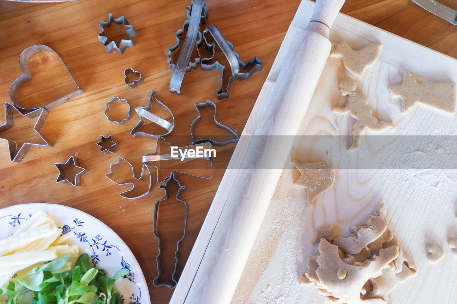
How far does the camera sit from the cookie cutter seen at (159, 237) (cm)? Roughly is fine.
Looking through the camera, the cookie cutter seen at (159, 237) is about 39 centimeters away.
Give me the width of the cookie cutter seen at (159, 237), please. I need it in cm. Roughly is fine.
The cookie cutter seen at (159, 237) is approximately 4 centimeters in width.
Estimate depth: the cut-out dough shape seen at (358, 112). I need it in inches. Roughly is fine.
The cut-out dough shape seen at (358, 112) lies at roughly 14 inches from the camera.
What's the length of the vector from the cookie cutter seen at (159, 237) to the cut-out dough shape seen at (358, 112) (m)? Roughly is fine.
The actual distance between the cookie cutter seen at (159, 237) and the cut-out dough shape seen at (358, 112) is close to 0.27 meters.
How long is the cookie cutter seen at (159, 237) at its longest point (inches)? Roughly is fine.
Measured end to end, the cookie cutter seen at (159, 237) is approximately 5 inches.
